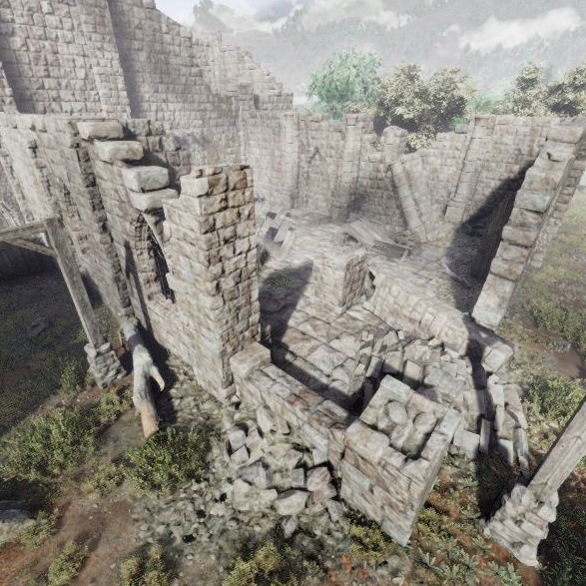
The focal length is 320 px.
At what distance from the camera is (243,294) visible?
23.7 feet

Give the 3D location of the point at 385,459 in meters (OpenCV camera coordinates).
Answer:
(1.42, 2.55, 4.90)

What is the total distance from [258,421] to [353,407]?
2.39 meters

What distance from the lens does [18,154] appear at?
13402 millimetres

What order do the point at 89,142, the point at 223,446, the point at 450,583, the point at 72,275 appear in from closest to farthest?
the point at 450,583 → the point at 223,446 → the point at 72,275 → the point at 89,142

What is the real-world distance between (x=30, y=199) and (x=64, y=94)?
5.44m

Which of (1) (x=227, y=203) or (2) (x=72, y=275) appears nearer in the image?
(1) (x=227, y=203)

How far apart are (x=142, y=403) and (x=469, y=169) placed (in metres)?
20.8

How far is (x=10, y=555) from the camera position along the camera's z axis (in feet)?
18.3

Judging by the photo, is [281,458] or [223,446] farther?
[223,446]

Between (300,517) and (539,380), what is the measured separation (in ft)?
23.6

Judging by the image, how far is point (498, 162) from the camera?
1844 cm

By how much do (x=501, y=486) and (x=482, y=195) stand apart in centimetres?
1819

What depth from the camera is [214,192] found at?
573cm

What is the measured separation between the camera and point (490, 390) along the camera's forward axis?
7892mm

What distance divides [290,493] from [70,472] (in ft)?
15.7

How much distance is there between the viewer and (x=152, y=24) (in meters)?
17.3

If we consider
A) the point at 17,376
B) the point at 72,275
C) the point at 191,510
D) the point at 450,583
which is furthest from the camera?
the point at 17,376

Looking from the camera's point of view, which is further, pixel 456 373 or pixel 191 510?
pixel 456 373

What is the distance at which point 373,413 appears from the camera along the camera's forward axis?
5501 mm

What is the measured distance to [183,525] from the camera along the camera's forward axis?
5.82m

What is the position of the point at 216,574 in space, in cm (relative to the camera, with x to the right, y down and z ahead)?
(-124, 453, 517)

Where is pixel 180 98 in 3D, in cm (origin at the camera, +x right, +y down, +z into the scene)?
(-699, -1207, 1973)
